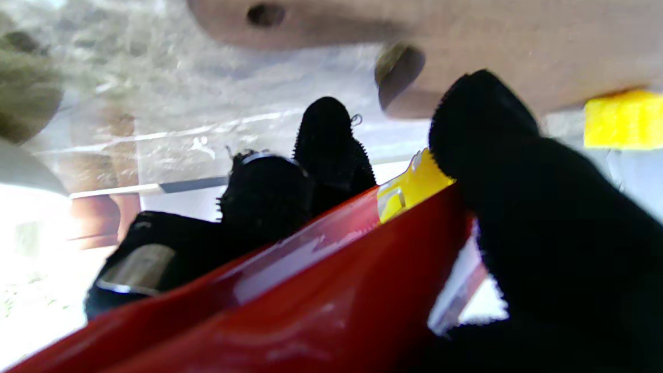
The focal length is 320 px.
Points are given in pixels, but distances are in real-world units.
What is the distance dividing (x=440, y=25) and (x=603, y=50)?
9.8 centimetres

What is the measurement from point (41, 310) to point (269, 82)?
0.490 m

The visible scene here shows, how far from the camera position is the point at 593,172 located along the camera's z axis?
0.064 meters

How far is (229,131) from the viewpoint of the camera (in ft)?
0.704

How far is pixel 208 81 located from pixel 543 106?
22.4cm

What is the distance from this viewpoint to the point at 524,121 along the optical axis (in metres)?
0.080

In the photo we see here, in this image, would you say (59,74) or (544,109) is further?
(544,109)

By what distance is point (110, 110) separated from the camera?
148 mm

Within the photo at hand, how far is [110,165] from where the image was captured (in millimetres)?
249

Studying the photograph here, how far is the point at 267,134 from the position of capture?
236 mm

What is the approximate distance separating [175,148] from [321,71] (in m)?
0.143

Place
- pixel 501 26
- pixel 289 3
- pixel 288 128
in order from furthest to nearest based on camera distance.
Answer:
pixel 288 128
pixel 501 26
pixel 289 3

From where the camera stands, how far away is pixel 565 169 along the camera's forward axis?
65 mm

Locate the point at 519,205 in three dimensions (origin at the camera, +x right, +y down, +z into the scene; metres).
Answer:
(0.038, 0.004, 0.066)

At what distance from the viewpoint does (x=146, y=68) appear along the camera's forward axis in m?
0.118

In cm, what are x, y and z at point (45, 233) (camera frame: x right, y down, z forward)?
(-39.5, 6.5, 40.4)

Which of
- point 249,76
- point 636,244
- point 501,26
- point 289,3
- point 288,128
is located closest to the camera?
point 636,244

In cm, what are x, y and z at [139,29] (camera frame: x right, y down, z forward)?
(-6.1, -5.0, 9.6)

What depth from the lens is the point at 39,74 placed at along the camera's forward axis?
108 millimetres

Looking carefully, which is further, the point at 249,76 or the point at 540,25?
the point at 249,76

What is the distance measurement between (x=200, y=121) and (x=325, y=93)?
7.8 centimetres

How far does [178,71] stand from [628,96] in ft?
0.956

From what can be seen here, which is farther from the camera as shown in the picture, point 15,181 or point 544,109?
point 544,109
